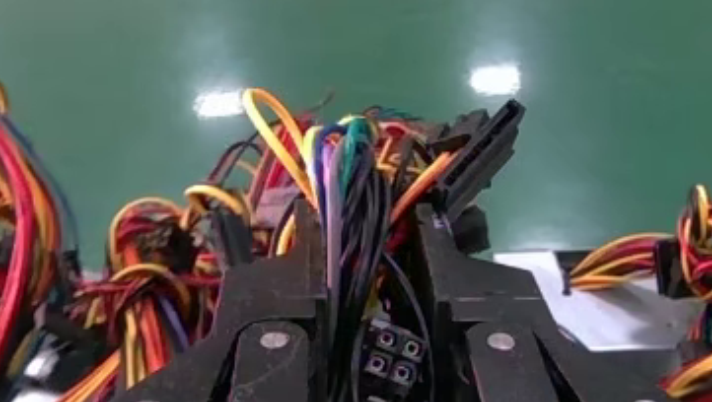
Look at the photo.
Input: Could you check if the spot at pixel (22, 387) is closer to the camera than 700 millimetres?
Output: Yes
Input: Along the viewing direction, how far away is the spot at pixel (123, 324)?
Output: 342 millimetres
Input: What's the range from the camera to the spot at pixel (139, 272)?
Output: 332 millimetres
